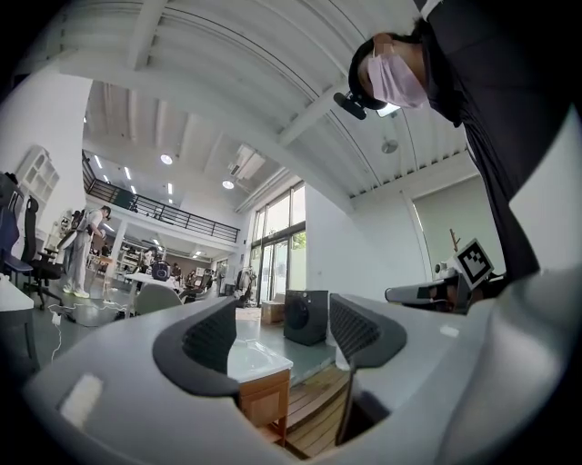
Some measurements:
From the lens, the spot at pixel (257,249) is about six hundred twelve centimetres away.
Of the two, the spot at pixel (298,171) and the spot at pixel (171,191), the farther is the spot at pixel (171,191).
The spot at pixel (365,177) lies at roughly two hundred twenty-four centimetres from the camera.
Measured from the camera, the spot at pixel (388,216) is two hundred twenty-five centimetres away.
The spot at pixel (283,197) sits five hundred eighty-one centimetres from the camera.
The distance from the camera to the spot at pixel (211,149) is five hundred one centimetres.
